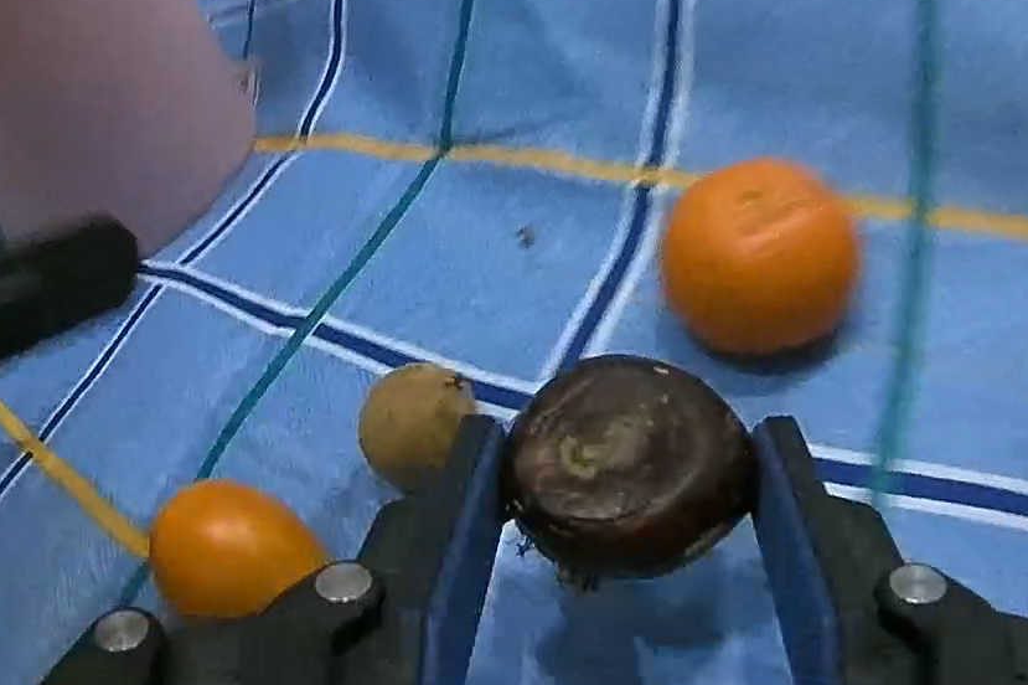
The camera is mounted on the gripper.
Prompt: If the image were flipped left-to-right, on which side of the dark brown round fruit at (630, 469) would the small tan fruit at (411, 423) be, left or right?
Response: Right

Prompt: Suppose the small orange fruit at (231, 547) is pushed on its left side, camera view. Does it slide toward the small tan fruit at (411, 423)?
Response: Yes

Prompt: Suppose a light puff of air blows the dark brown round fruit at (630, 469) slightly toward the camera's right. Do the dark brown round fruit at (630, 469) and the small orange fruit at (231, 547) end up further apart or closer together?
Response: Further apart

